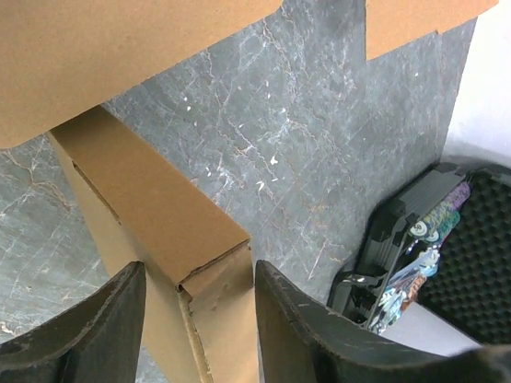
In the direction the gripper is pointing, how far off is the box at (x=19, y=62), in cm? 6.4 centimetres.
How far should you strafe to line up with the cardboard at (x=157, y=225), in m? Left by 0.014 metres.
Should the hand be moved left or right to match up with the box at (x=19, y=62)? Left.
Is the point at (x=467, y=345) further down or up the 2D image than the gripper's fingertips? Down.
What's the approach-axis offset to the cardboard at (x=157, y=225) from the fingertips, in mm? 5 millimetres.
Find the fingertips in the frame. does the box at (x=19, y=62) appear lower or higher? Higher.
